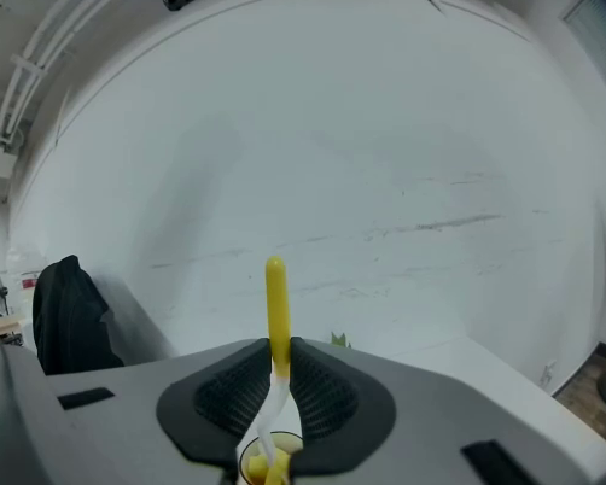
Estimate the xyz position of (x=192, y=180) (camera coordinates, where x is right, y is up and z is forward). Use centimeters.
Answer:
(-30.5, 17.8, 44.1)

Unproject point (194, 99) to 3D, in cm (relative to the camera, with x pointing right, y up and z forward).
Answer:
(-33.7, 47.5, 44.5)

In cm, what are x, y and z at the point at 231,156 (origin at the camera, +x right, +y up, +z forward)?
(-18.5, 23.1, 43.4)

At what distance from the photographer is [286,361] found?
4.05 inches

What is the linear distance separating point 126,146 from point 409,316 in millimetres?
1087

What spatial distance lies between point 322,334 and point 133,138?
0.93 metres

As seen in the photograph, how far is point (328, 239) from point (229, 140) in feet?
1.22

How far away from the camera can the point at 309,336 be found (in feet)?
1.39

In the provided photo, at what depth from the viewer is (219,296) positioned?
0.44m

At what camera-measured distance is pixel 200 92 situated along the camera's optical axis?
44.4cm

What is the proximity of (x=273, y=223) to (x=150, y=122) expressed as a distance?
2.022 ft

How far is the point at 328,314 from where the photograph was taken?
42.0 centimetres

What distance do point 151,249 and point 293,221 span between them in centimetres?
44.9

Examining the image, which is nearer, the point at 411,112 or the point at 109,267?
the point at 411,112

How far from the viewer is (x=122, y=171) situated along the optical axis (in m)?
0.46

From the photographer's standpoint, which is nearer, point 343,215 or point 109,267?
point 343,215

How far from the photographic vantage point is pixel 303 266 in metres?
0.42

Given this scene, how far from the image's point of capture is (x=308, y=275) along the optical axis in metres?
0.42

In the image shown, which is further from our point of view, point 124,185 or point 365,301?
point 124,185

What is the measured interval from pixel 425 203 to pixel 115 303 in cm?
106.5

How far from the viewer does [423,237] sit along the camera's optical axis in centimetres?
40.6
